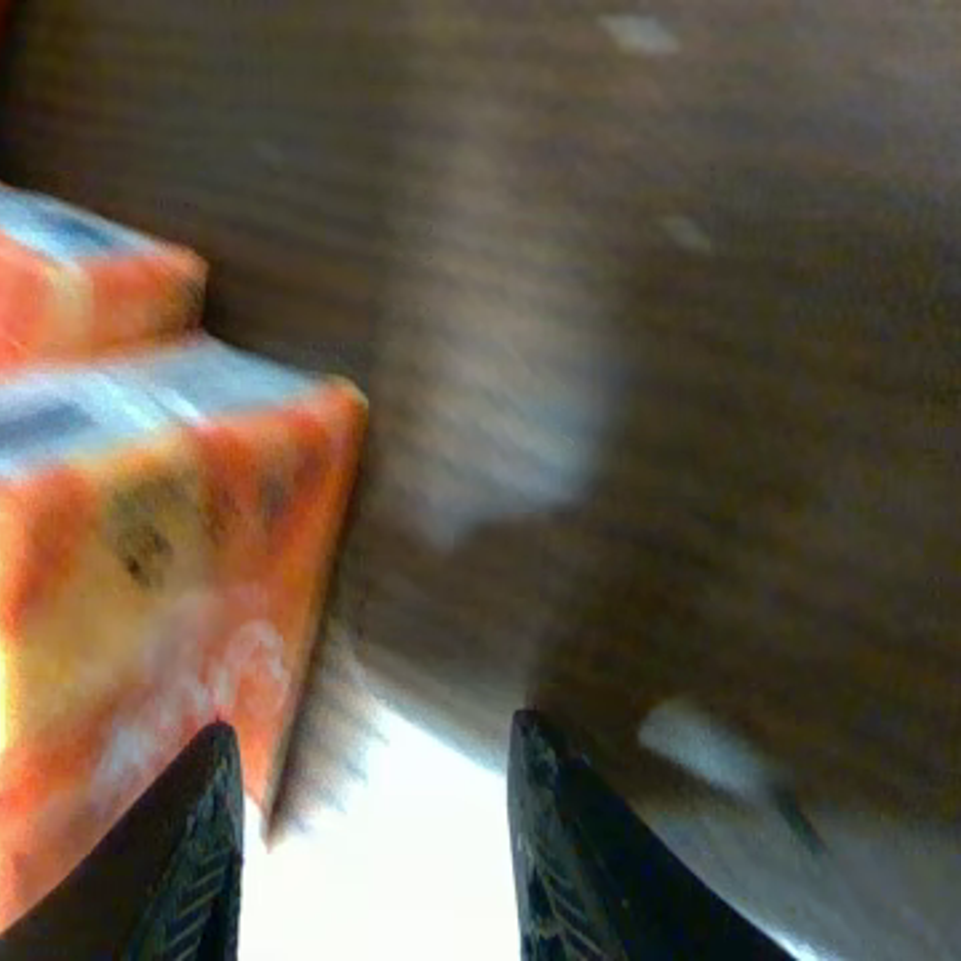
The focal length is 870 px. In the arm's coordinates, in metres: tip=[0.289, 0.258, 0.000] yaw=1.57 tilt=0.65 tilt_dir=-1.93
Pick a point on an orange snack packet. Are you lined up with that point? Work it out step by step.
Orange snack packet: pixel (81, 511)
Spot straight below the gripper: (421, 745)
Error right in the picture ≈ -0.005 m
Error up in the picture ≈ 0.038 m
Picture right, in the arm's axes = (cos(yaw), sin(yaw)) = (cos(1.57), sin(1.57)) = (0.001, 1.000)
Picture up, in the arm's axes = (-sin(yaw), cos(yaw)) = (-1.000, 0.001)
Move = error right × picture right + error up × picture up = -0.005 × (0.001, 1.000) + 0.038 × (-1.000, 0.001) = (-0.038, -0.005) m
Goal = tip + move = (0.289, 0.258) + (-0.038, -0.005) = (0.251, 0.253) m
Distance to move = √((-0.038)² + (-0.005)²) = 0.038 m
Lined up (within 0.02 m)? 0.038 ≥ 0.02, so no
